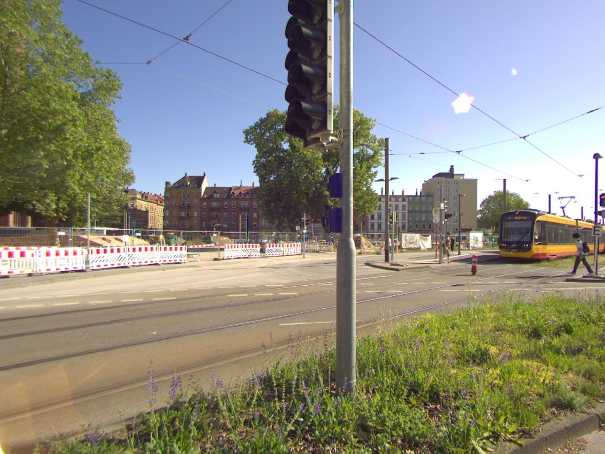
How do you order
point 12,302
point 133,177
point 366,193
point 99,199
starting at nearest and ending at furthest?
1. point 12,302
2. point 99,199
3. point 133,177
4. point 366,193

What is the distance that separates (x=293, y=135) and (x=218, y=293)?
6.84 meters

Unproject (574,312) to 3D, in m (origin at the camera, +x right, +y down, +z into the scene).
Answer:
(4.23, 1.28, 5.92)

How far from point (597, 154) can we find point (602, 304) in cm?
1108

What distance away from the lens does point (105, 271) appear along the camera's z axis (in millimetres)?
15570

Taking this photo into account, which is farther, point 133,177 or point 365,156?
point 365,156

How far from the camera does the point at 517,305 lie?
22.3ft

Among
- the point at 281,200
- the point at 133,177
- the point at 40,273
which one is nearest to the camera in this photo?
the point at 40,273

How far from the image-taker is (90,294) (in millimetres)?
9492

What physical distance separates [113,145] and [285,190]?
84.1ft

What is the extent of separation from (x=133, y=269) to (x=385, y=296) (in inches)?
500

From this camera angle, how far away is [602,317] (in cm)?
584

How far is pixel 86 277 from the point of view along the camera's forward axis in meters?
13.8

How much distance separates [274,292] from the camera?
375 inches

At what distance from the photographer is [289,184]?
49644 millimetres

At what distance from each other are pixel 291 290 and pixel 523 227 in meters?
22.3

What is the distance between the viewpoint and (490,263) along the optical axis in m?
21.4

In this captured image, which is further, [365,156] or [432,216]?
[365,156]

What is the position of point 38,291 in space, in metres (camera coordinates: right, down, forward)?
(-7.17, 1.67, 9.89)

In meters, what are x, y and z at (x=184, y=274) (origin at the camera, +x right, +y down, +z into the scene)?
(-4.53, 1.77, 14.12)

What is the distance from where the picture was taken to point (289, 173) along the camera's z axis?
4914 centimetres

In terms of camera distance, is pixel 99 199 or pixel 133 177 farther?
pixel 133 177

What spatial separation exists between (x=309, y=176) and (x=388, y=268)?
3311 cm
